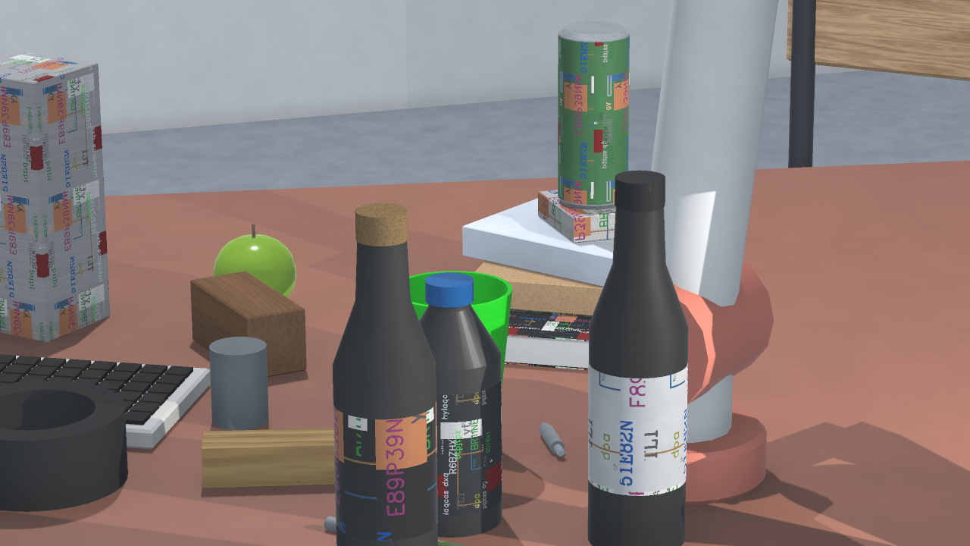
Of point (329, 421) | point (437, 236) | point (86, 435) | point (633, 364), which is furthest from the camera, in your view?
point (437, 236)

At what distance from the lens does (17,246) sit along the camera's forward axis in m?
2.105

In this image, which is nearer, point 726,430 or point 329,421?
point 726,430

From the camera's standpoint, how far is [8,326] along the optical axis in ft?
6.993

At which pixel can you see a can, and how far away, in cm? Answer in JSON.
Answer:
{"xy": [592, 112], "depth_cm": 209.7}

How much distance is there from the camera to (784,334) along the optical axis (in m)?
2.123

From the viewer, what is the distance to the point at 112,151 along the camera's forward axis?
519.4 centimetres

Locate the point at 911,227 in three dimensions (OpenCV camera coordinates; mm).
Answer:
(359, -38, 2389)

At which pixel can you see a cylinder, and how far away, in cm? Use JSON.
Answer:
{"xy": [239, 383], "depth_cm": 192.5}

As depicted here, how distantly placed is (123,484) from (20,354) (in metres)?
0.281

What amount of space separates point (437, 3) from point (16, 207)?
3.389 meters

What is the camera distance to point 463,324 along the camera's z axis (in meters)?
1.730

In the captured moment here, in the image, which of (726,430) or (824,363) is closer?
(726,430)

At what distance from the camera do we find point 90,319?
2154mm

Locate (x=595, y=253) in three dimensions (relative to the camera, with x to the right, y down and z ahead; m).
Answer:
(0.081, -0.014, 2.085)

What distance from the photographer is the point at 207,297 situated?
2.079 m

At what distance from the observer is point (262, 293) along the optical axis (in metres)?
2.071

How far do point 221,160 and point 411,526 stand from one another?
3.524m

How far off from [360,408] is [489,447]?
0.480 feet
